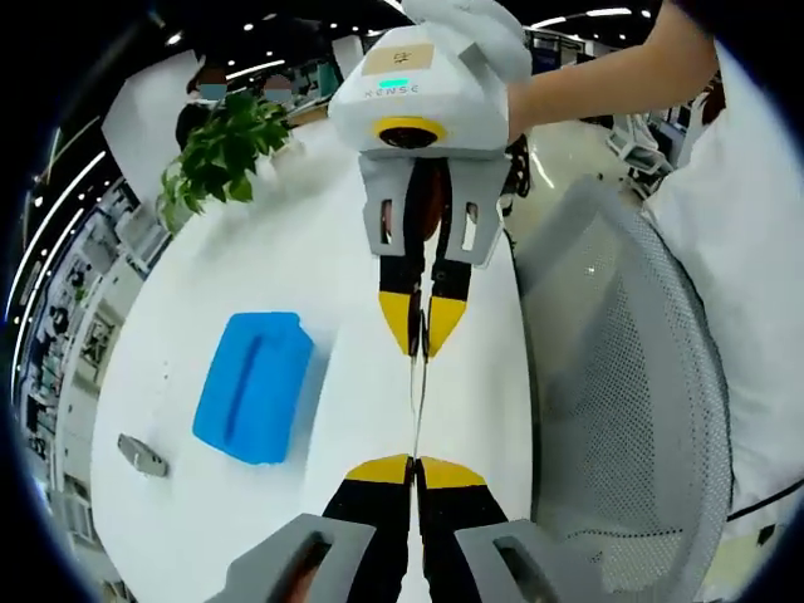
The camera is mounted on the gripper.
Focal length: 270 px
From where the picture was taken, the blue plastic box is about 26.8 cm away.
